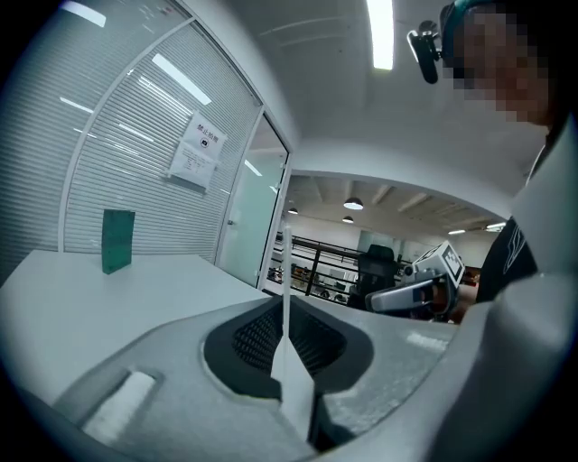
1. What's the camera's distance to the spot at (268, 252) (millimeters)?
Its depth is about 2069 mm.
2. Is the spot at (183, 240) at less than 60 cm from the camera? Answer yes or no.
no
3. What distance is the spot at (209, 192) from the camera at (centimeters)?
Close to 97.0 cm.
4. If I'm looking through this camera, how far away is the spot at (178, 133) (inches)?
Its depth is about 24.4 in.
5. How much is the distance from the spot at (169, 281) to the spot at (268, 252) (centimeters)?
Best guess: 162.8 cm.
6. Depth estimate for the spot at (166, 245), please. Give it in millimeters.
It's roughly 722 mm from the lens.
